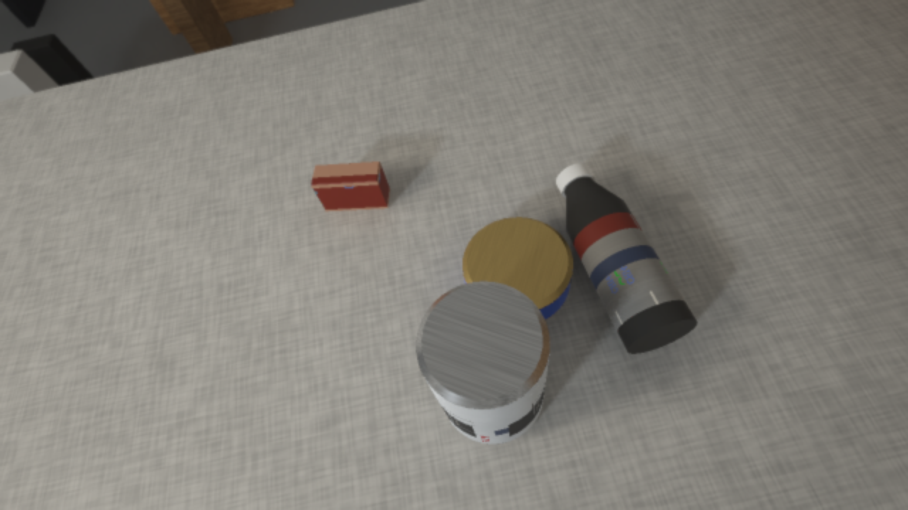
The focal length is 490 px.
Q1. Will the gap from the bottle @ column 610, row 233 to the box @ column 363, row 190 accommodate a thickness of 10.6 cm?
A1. Yes

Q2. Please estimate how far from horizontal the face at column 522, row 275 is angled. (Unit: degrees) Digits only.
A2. 0

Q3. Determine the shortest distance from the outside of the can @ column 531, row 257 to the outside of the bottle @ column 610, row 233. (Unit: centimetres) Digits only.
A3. 0.7

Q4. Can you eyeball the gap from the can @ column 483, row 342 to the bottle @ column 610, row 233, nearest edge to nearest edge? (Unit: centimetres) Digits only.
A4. 6.1

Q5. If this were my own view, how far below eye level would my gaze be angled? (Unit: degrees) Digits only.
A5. 59

